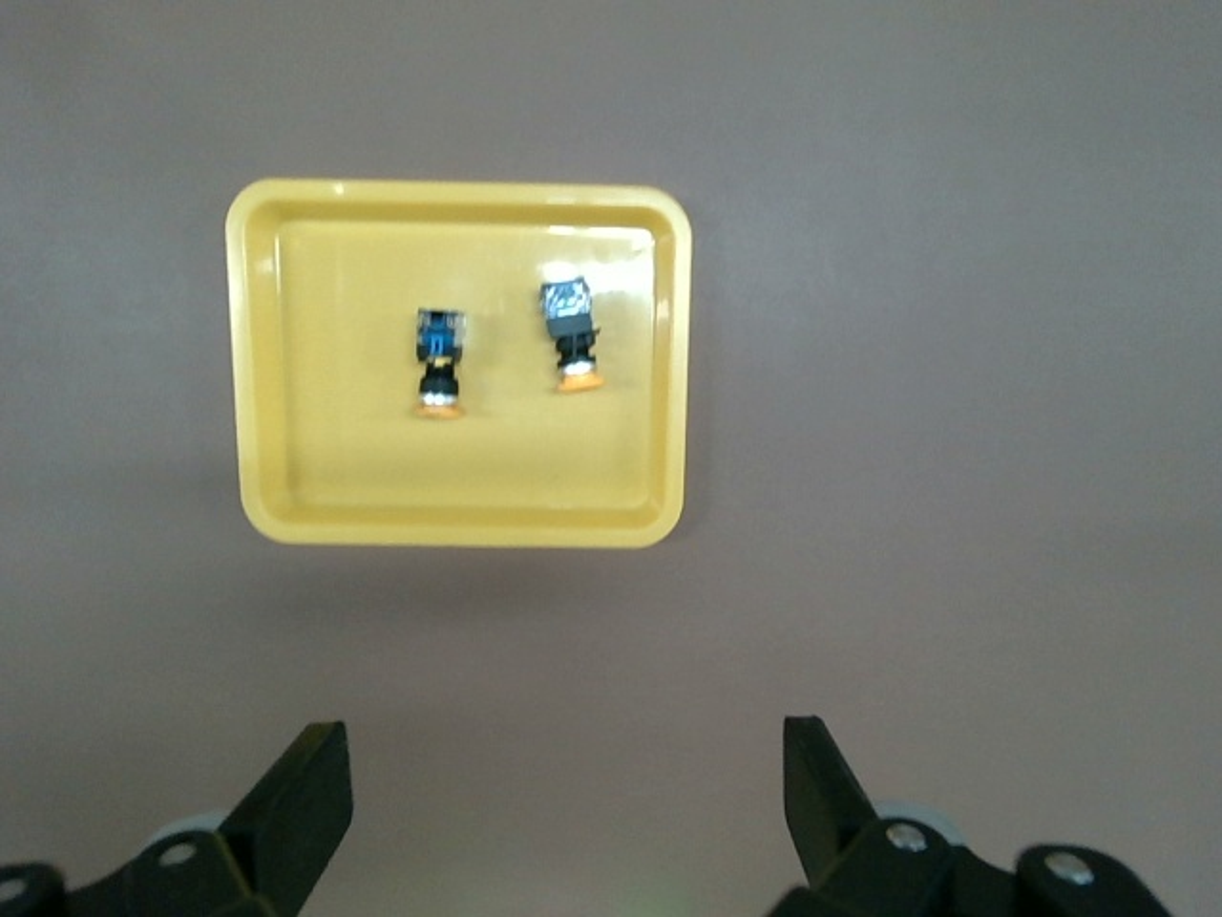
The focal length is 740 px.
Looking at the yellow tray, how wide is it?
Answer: Approximately 13.0 inches.
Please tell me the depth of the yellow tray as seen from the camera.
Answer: Approximately 21.7 inches.
